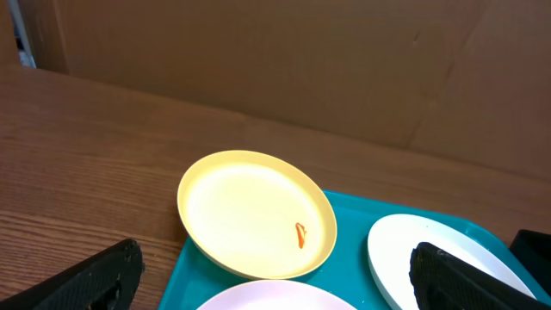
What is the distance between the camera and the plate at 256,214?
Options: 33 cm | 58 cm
33 cm
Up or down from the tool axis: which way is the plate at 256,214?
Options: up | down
down
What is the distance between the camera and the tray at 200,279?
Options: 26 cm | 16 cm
26 cm
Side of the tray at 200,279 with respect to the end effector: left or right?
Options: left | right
left
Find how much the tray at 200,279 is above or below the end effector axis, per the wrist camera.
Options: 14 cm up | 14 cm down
14 cm down
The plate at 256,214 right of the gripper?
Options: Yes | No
No
